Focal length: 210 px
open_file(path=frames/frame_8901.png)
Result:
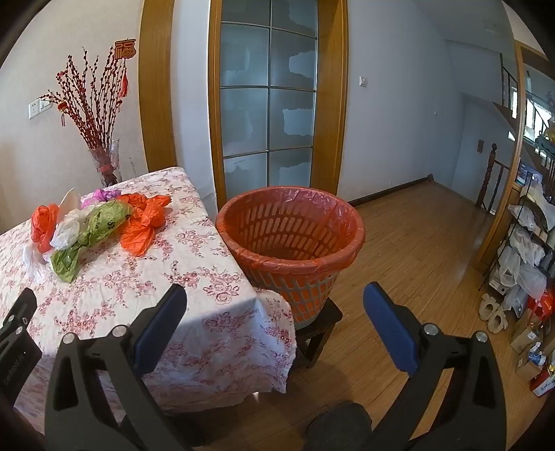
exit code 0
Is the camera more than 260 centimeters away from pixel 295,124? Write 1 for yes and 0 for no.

0

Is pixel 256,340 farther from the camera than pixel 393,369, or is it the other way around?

pixel 393,369

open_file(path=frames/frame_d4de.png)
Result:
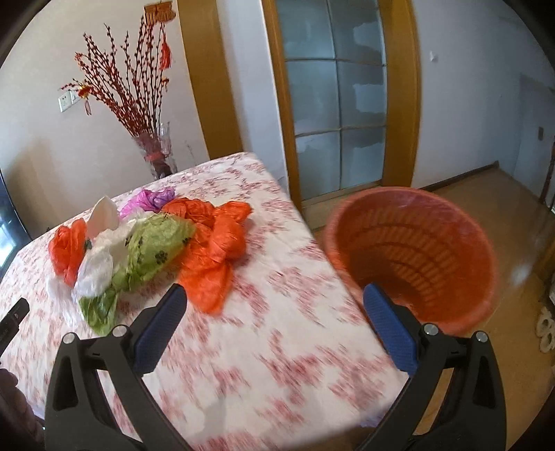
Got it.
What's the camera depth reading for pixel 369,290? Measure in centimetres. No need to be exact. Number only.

10

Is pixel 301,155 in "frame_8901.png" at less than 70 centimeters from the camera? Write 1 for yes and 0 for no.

0

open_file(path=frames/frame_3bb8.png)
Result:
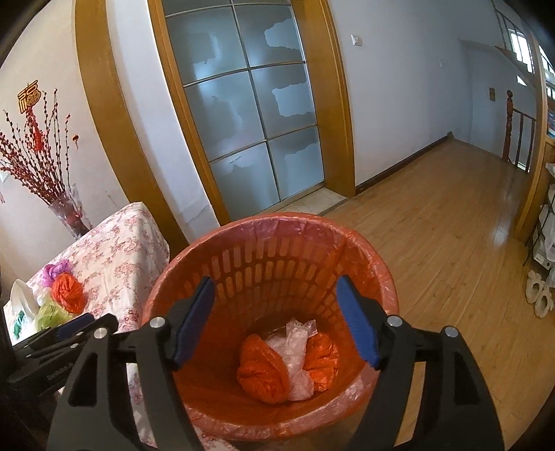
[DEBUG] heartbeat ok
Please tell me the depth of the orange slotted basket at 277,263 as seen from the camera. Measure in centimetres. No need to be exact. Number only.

34

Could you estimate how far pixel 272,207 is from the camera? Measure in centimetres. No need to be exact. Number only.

164

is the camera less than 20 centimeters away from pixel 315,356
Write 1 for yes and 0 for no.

0

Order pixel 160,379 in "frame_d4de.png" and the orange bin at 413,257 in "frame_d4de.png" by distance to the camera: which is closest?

pixel 160,379 in "frame_d4de.png"

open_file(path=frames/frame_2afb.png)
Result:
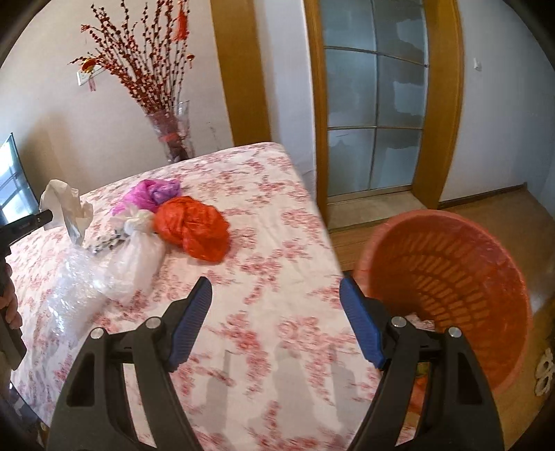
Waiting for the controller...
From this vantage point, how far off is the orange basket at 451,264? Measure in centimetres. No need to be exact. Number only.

27

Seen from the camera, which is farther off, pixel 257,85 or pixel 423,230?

pixel 257,85

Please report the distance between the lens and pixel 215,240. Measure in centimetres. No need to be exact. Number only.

22

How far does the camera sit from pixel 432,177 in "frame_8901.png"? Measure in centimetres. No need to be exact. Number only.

308

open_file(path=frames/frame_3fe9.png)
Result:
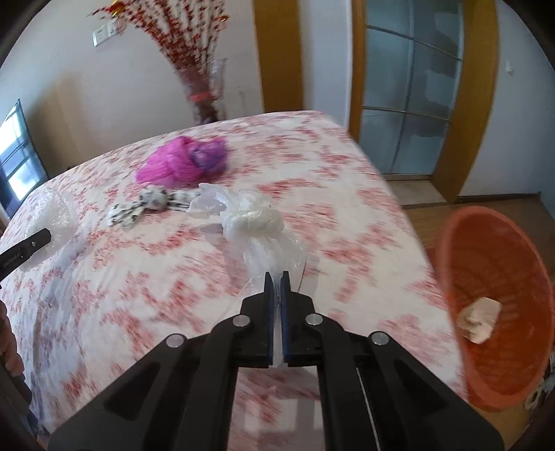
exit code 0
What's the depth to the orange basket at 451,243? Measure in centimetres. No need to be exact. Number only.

17

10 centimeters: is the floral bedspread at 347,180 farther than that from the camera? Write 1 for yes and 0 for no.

1

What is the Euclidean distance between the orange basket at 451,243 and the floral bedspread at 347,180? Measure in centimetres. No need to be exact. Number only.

14

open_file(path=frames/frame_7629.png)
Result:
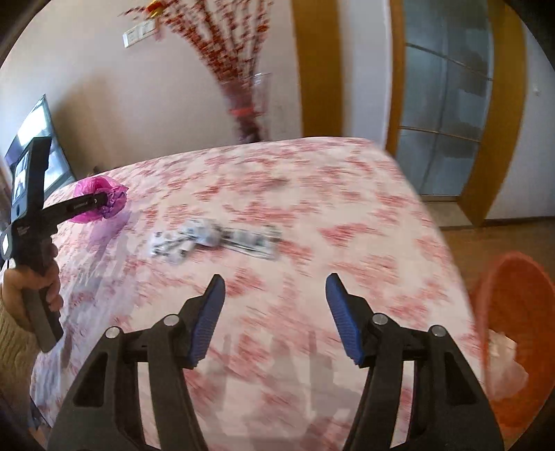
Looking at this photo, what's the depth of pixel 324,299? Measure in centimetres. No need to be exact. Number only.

17

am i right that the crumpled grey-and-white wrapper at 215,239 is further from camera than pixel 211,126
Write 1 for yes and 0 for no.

0

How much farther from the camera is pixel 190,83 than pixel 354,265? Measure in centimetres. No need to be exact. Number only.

45

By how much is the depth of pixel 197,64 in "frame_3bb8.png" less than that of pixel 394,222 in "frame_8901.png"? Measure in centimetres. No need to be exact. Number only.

94

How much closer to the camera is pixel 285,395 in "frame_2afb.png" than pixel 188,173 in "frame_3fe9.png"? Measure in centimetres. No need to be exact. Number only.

12

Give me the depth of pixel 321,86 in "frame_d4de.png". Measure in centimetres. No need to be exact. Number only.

112

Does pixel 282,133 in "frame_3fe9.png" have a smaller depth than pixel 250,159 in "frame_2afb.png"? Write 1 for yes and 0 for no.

1

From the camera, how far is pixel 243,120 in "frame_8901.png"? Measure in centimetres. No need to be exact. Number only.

137

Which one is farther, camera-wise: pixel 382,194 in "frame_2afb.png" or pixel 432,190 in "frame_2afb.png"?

pixel 382,194 in "frame_2afb.png"

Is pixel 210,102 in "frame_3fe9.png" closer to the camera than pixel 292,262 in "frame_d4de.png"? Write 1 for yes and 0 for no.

0

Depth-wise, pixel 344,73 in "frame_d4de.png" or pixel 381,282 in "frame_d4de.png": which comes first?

pixel 381,282 in "frame_d4de.png"

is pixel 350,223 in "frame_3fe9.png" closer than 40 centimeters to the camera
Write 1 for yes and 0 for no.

1

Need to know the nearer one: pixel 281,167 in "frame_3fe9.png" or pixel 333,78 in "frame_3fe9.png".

pixel 281,167 in "frame_3fe9.png"

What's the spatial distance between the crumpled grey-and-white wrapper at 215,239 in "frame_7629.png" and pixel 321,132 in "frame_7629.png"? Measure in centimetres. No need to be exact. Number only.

71

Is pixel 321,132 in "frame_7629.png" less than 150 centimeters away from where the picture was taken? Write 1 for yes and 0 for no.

1

